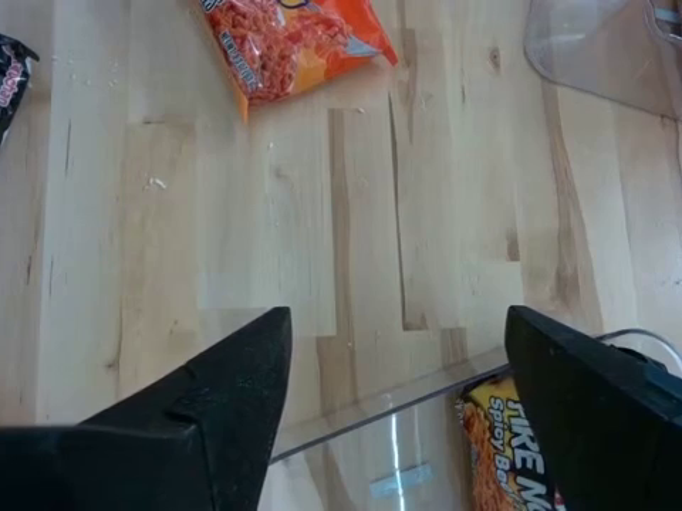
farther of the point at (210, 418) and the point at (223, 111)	point at (223, 111)
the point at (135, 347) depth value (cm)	28.8
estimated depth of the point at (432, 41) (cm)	33.7
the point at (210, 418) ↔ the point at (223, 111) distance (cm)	28.2
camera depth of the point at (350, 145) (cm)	31.9
